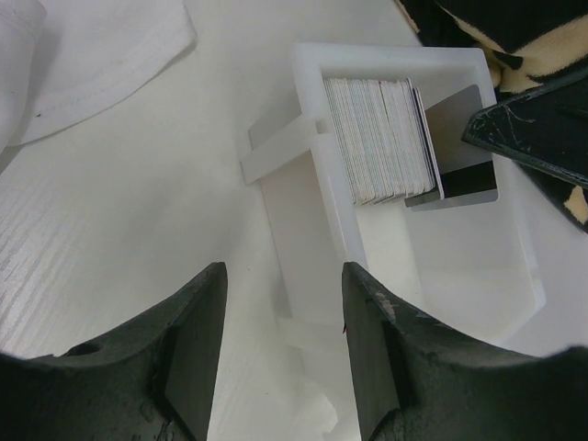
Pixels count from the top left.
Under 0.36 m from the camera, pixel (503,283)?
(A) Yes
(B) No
(A)
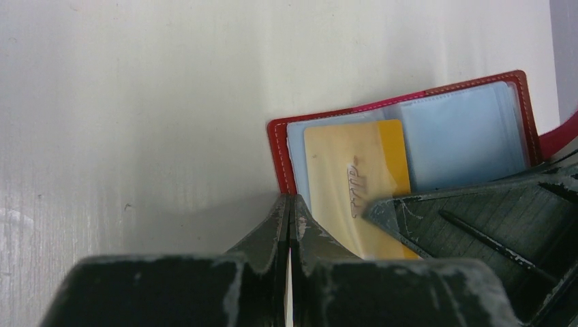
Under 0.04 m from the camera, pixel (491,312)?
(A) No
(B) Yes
(B)
